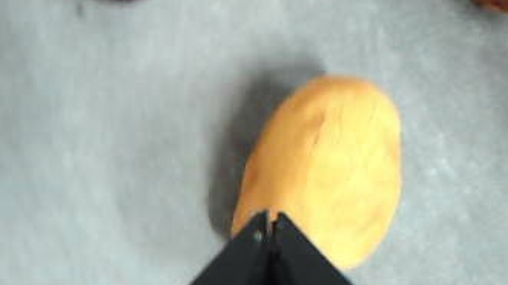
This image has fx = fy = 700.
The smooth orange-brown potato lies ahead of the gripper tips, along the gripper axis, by 11.9 cm.
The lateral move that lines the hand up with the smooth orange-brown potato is 2.0 cm to the right.
